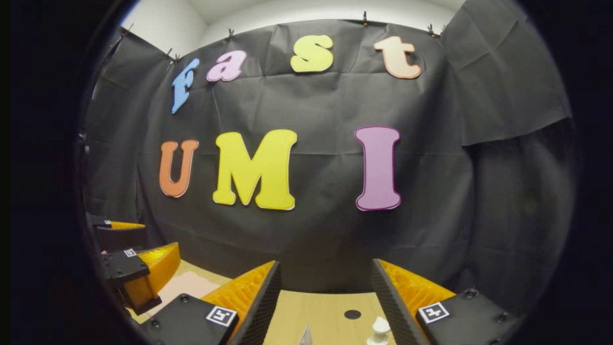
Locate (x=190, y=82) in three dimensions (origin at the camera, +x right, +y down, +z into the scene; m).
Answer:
(-0.569, -0.503, 0.851)

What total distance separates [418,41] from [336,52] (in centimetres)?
41.4

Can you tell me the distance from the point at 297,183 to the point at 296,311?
0.516 meters

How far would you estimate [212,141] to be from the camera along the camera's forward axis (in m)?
0.831

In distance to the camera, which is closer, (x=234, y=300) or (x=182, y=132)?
(x=234, y=300)

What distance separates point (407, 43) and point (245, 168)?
0.949 meters

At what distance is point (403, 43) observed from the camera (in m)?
0.742

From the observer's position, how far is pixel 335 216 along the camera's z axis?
722 mm

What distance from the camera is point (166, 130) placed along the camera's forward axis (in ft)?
2.832

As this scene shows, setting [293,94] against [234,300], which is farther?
[293,94]

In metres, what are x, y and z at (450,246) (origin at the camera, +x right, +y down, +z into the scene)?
(0.554, 0.316, 0.651)

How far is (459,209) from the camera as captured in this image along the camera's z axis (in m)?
0.655

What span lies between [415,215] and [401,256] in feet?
0.588

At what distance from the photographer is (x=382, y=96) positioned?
73.7 centimetres

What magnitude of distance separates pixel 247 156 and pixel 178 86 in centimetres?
59.4

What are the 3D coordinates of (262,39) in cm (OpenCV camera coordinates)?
(-22.2, -73.3, 84.0)

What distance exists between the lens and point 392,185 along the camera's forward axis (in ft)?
2.288

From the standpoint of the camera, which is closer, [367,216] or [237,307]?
[237,307]

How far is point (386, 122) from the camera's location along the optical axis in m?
0.718

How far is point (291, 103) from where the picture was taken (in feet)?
2.582

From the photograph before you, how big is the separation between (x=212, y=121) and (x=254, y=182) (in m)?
0.362
